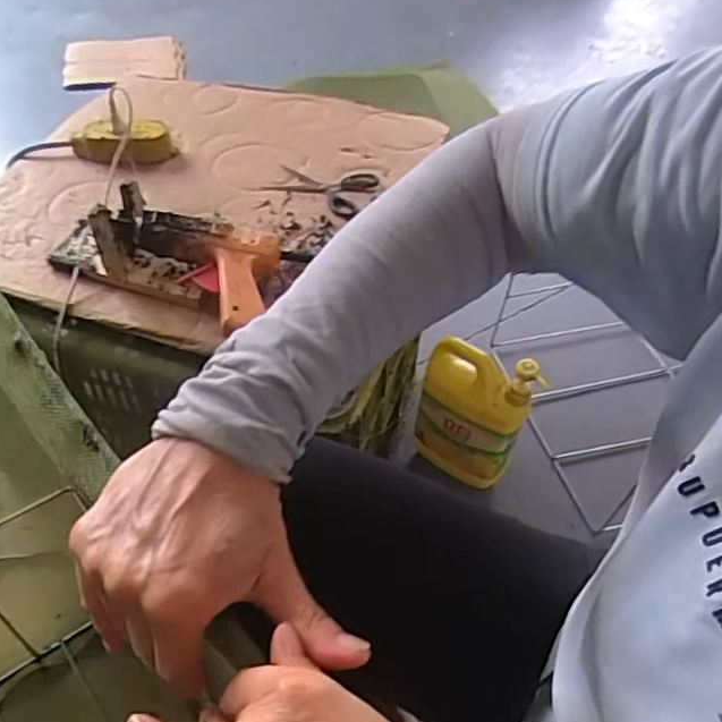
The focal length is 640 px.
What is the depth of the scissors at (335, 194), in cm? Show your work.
Edges: (261, 189), (376, 197)
True span across the line of sight ≈ 15.3 cm
Span in the image = √((376 − 261)² + (197 − 189)²) = 115 px
Distance = focal length × true span ÷ span in the image = 640 × 15.3 ÷ 115 = 85.1 cm
